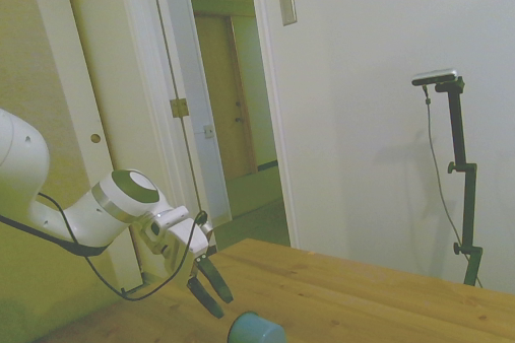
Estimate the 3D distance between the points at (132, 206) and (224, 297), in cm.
23.4
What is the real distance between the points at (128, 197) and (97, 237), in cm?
9.5
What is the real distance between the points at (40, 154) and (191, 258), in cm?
30.2
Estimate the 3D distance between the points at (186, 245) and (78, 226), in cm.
18.8
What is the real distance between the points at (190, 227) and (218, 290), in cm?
12.7
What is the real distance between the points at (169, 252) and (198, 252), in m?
0.099
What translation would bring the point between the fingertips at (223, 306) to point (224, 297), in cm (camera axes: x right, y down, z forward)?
1.0, -2.8, -3.8
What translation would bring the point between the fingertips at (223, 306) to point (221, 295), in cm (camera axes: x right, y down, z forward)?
0.4, -3.2, -3.9
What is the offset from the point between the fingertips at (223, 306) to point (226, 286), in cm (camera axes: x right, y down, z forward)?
1.0, -4.6, -2.9
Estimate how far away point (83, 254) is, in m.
0.718
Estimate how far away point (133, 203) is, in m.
0.716
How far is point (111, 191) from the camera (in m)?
0.702
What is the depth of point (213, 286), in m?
0.734
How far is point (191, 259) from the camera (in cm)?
73.9
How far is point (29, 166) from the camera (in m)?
0.521
